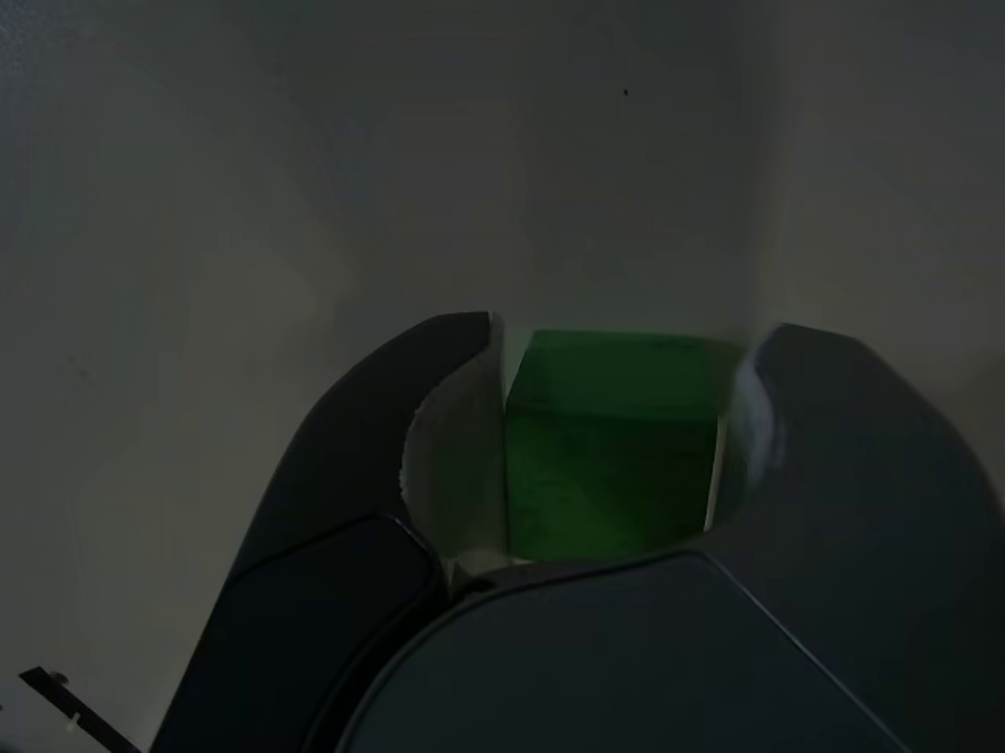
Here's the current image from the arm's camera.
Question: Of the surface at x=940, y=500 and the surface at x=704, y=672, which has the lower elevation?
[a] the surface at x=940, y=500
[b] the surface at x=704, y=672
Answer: [a] the surface at x=940, y=500

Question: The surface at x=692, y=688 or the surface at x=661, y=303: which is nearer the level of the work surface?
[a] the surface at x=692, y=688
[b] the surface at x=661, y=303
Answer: [b] the surface at x=661, y=303

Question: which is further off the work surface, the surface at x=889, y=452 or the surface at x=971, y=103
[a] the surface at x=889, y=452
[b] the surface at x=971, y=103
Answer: [a] the surface at x=889, y=452

